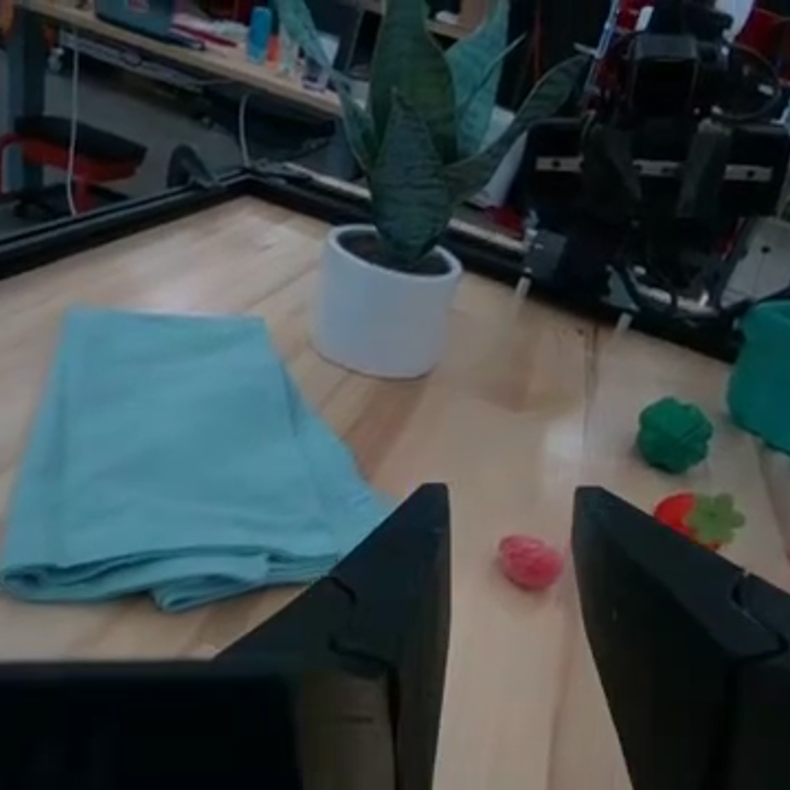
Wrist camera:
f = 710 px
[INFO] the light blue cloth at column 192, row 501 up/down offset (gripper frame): 9 centimetres down
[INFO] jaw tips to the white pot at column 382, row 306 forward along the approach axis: 35 centimetres
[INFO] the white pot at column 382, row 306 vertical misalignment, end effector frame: 4 centimetres down
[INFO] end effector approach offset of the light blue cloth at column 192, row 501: 18 centimetres
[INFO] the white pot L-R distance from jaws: 5 centimetres to the left
